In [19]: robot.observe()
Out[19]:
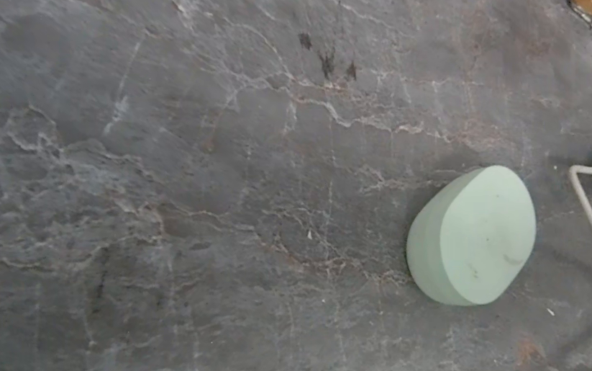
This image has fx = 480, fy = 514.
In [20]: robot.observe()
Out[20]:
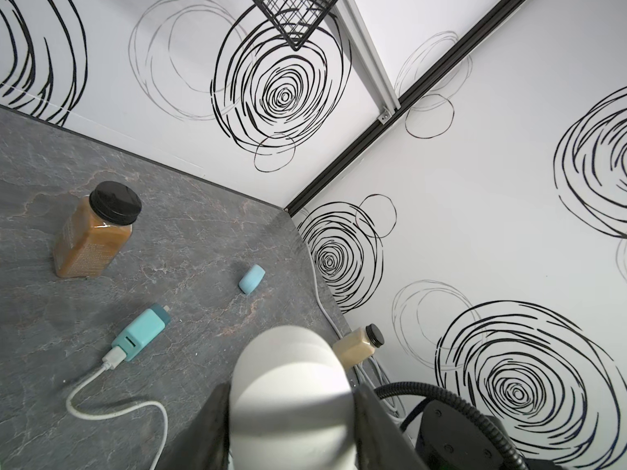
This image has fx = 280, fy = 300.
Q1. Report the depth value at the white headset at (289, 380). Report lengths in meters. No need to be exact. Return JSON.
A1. {"estimate_m": 0.08}

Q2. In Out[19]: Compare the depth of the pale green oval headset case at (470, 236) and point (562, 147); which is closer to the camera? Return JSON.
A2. {"estimate": "pale green oval headset case at (470, 236)"}

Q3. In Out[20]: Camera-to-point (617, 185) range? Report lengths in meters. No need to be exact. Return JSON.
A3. {"estimate_m": 0.59}

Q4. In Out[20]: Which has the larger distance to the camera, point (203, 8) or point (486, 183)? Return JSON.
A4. {"estimate": "point (486, 183)"}

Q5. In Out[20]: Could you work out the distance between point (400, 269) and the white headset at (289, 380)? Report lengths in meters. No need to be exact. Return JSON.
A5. {"estimate_m": 0.72}

